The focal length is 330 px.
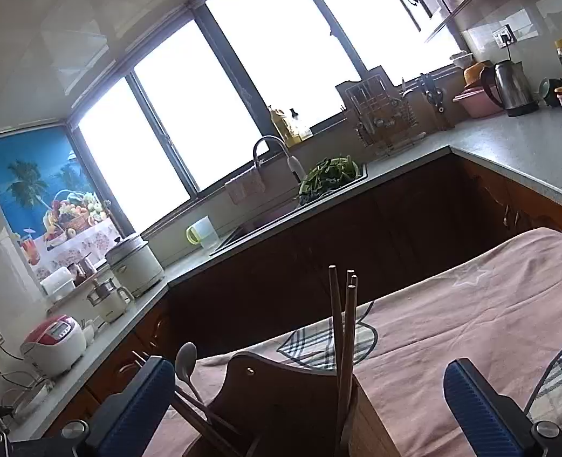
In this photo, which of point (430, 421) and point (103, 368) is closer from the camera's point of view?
point (430, 421)

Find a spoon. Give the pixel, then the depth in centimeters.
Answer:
[187,363], 27.0 centimeters

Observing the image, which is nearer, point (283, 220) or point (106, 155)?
point (283, 220)

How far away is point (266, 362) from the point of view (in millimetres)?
221

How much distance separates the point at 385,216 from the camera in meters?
1.24

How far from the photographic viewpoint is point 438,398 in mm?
285

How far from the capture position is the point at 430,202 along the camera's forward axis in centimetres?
117.8

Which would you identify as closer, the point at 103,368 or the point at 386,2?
the point at 103,368

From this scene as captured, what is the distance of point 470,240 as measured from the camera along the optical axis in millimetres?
1173

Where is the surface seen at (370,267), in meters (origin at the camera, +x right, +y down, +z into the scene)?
(0.368, 0.159, 1.324)

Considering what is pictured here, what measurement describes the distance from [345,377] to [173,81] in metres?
2.29

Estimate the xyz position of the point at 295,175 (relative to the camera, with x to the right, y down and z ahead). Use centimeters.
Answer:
(7.4, -27.4, 169.0)

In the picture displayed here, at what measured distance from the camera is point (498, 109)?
3.829 ft

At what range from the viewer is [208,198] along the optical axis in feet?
6.57

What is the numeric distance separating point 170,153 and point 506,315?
2.20 meters

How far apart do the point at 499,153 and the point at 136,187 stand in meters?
2.31

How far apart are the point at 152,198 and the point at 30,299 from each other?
118.8cm

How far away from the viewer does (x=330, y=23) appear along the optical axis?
1.70 metres
